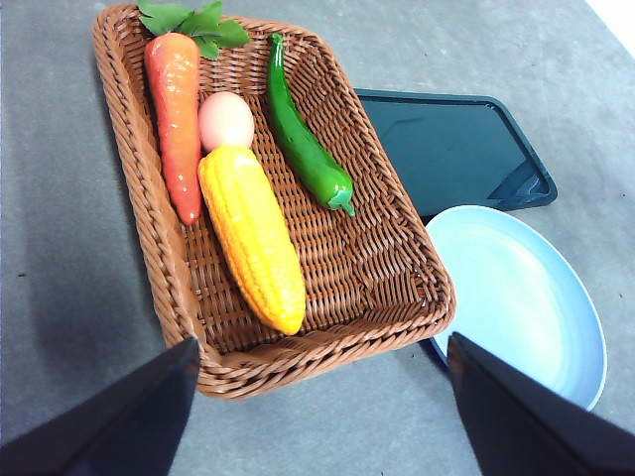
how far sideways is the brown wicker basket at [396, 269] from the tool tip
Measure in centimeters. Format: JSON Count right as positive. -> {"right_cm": 5.4}
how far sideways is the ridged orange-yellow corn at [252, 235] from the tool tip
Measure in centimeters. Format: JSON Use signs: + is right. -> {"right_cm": -4.7}
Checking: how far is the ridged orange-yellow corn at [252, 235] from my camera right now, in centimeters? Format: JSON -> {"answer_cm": 28.8}
